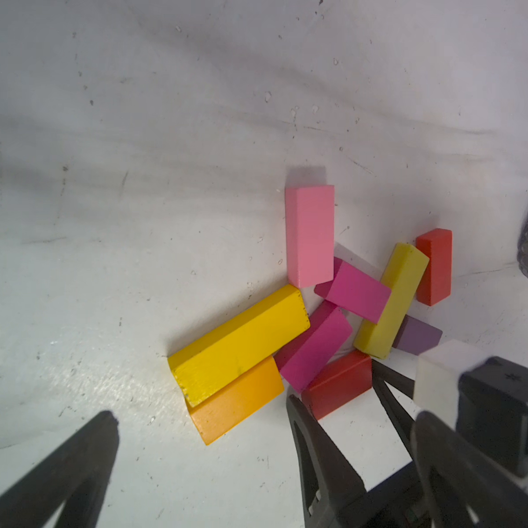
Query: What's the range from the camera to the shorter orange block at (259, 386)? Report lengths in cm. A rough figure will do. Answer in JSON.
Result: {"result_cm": 19}
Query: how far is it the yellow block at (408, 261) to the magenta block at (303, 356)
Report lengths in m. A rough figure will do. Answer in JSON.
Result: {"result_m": 0.11}
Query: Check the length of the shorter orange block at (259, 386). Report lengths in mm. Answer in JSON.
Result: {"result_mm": 59}
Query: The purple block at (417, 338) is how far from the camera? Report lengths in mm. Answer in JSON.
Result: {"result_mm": 262}
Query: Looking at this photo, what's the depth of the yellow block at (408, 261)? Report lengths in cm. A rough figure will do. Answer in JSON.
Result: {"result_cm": 24}
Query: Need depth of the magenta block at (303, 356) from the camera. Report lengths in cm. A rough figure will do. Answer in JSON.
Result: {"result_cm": 21}
